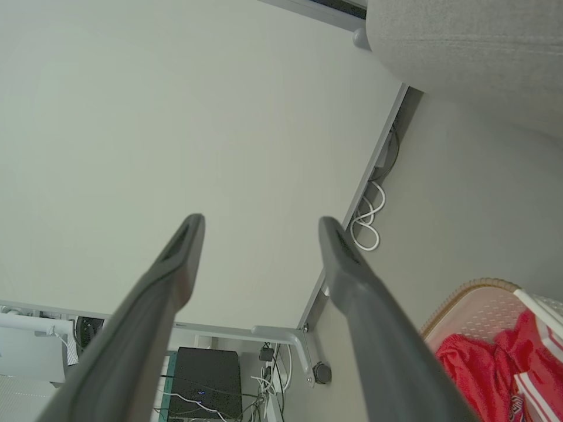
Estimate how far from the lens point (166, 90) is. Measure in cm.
63.9 centimetres from the camera.
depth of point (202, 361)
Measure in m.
The depth is 2.096 metres.
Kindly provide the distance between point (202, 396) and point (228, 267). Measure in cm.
It's about 143.3 centimetres.
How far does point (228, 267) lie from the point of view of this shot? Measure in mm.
Point (228, 267) sits about 900 millimetres away.
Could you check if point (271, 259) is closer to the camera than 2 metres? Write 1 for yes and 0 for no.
1
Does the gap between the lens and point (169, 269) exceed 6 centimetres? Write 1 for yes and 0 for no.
1
